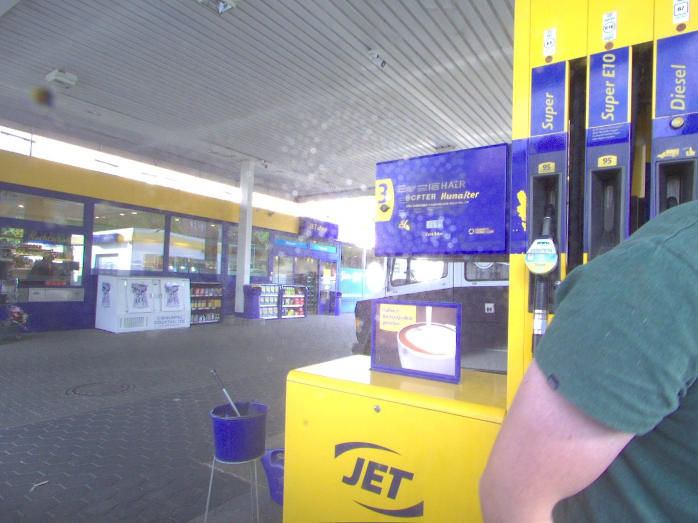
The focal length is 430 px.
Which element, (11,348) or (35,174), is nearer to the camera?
(11,348)

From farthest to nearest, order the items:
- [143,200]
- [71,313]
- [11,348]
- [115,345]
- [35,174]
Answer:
[143,200], [71,313], [35,174], [115,345], [11,348]

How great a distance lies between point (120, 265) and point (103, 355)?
13.9ft

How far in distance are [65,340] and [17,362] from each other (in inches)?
74.1

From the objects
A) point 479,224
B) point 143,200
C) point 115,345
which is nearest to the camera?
point 479,224

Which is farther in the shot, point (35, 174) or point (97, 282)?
point (97, 282)

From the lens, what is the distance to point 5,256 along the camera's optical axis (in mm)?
8931

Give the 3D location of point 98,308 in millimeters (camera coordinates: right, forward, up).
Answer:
(-5711, 10071, -1048)

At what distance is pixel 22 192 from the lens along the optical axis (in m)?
9.34

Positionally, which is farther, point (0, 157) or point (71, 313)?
point (71, 313)

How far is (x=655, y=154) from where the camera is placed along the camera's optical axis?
100 cm

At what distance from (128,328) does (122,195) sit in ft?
10.1

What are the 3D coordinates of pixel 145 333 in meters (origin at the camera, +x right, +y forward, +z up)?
(-4.55, 9.81, -1.56)

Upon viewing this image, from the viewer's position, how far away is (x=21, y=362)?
665 cm

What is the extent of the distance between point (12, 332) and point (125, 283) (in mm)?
2258

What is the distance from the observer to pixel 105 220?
46.0 ft

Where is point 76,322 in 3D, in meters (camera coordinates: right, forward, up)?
(-6.05, 9.81, -1.32)

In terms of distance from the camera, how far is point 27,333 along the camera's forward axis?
8.85 m

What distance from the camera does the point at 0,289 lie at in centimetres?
854

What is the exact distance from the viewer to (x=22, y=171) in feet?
29.4

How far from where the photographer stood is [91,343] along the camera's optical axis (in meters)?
8.32

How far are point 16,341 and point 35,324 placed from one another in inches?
51.7

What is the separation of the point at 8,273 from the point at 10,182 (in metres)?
1.80
